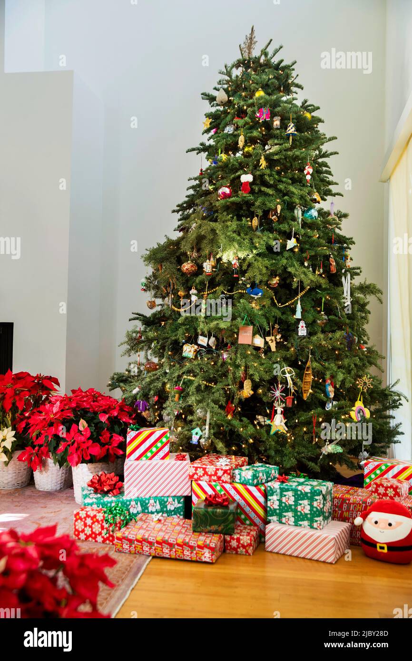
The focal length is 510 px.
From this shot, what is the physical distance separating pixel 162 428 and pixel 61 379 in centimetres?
208

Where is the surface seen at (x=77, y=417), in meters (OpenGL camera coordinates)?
(-0.83, -0.56, -3.31)

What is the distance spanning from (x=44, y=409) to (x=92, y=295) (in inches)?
85.4

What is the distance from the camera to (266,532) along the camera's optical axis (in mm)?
2510

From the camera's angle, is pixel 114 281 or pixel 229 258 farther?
pixel 114 281

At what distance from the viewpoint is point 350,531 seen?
2.63 metres

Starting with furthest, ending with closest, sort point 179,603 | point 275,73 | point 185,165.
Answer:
point 185,165, point 275,73, point 179,603

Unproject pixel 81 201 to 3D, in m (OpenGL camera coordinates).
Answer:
(-1.24, 1.28, -5.06)

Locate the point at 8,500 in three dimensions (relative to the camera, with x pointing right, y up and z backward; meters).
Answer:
(-1.22, -1.05, -3.15)

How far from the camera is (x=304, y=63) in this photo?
205 inches

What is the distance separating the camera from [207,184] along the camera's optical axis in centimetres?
354

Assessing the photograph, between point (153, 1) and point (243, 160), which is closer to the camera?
point (243, 160)

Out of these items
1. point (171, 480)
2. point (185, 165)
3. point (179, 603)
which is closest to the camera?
point (179, 603)

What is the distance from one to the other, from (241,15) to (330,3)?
0.91 m

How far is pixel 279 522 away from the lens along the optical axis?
8.33ft

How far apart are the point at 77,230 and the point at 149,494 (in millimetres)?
3088

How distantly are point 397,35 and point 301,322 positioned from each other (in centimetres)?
303

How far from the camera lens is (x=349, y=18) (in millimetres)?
5160

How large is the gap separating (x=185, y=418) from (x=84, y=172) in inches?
119

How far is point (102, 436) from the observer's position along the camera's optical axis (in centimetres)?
321

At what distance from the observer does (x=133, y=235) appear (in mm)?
5445

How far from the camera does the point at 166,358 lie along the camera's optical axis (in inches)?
134

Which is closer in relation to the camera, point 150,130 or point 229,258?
point 229,258
